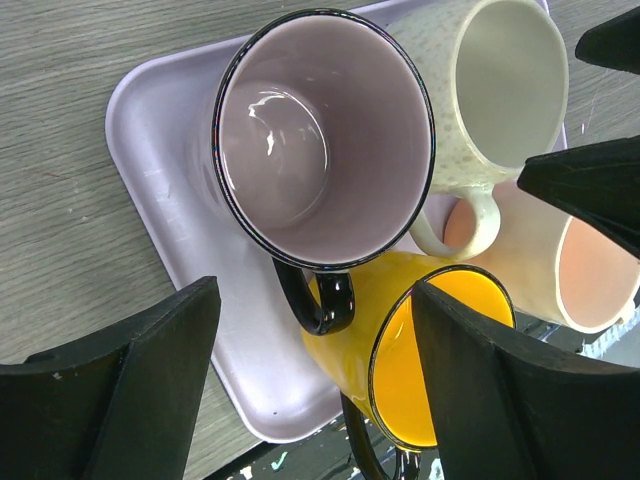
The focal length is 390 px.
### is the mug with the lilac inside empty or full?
empty

### What's the depth to pixel 22,33, in cm?
It's roughly 16.2 centimetres from the lens.

### am i right that the purple cup near 320,140 is further from camera than pixel 453,99
yes

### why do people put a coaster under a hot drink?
It protects the table from heat marks and moisture rings.

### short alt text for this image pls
Four mugs by a gripper

### Is pixel 213,258 at a shallower depth than pixel 31,142?
no

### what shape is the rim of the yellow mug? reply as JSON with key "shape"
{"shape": "round"}

### What's the range from the camera to pixel 24,51, in cm?
Depth: 16.3 centimetres.

